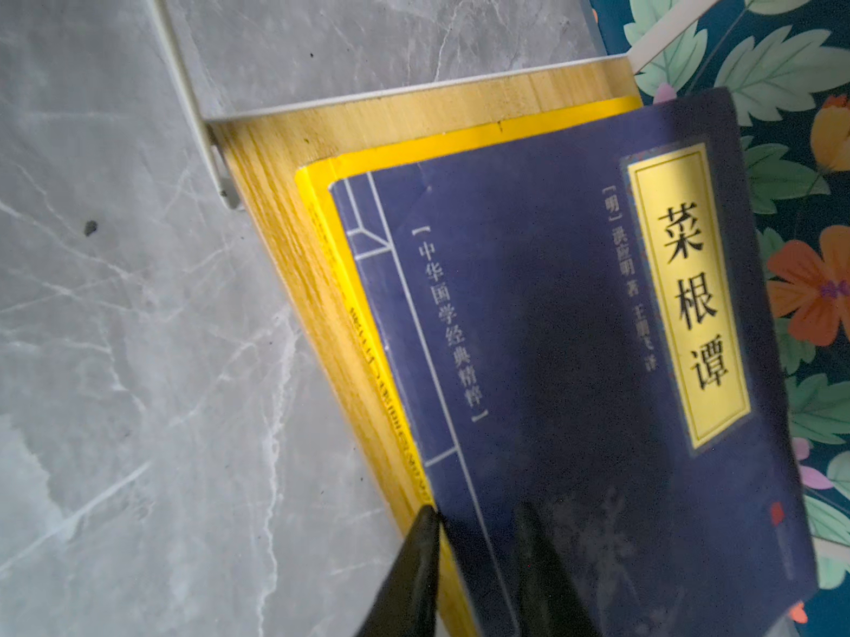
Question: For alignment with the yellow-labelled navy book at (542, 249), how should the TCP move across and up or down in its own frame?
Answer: Move the gripper 2.1 cm right and 5.6 cm up.

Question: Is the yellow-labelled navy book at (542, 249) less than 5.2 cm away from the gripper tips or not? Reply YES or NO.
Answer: NO

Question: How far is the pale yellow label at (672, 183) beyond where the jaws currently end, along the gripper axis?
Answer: About 6.2 cm.

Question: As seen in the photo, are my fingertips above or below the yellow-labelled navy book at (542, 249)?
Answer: In the photo, the fingertips are below the yellow-labelled navy book at (542, 249).

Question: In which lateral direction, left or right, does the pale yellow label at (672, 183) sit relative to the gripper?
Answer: Right, as far as I can tell.

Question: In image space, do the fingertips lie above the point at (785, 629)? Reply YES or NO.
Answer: YES.

